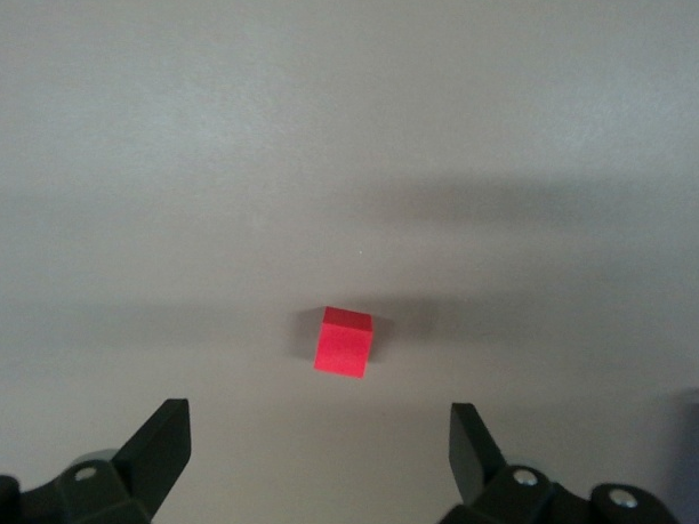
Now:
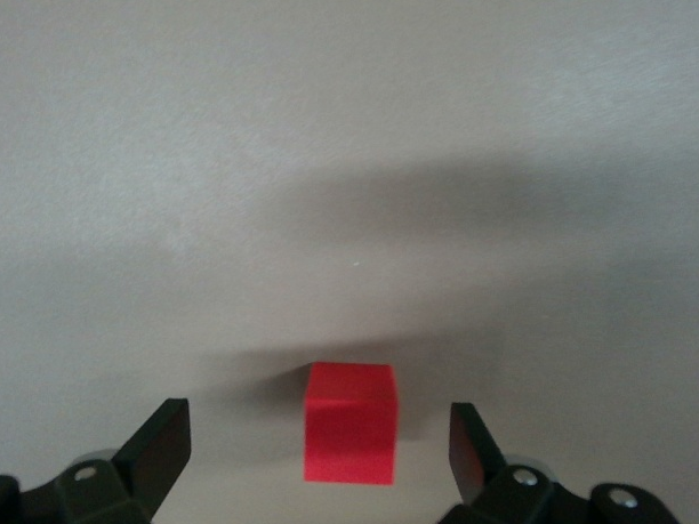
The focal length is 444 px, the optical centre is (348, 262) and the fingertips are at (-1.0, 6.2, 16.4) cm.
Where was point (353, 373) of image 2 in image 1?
[350, 315]
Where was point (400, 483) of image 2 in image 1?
[367, 378]
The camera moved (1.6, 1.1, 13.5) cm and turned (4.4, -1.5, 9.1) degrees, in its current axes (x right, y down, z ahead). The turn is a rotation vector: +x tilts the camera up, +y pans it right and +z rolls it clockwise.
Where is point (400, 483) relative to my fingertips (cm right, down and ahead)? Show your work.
Same point in image 1: (367, 378)
Lens distortion: small
Without the rotation = (367, 378) rotated by (-4.4, 1.5, -9.1) degrees = (401, 410)
Shift in y = 410 - 483 = -73 px
Pixels from centre = 410 - 262 = 148 px
Depth = (focal length * move down - pixels from centre * move ahead) / shift = (444 * 1.1 - 148 * 13.5) / (-73) = (488.4 - 1998) / (-73) = -1509.6 / (-73) = 20.7 cm
Right of the camera = (x - centre x) * depth / focal length = (400 - 348) * 20.7 / 444 = 2.4 cm
Down from the camera = (y - centre y) * depth / focal length = (483 - 262) * 20.7 / 444 = 10.3 cm
Offset = (right, down, depth) - fingertips = (2.4, 10.3, 20.7) - (-1.0, 6.2, 16.4) = (3.4, 4.1, 4.3) cm
Between the fingers? no
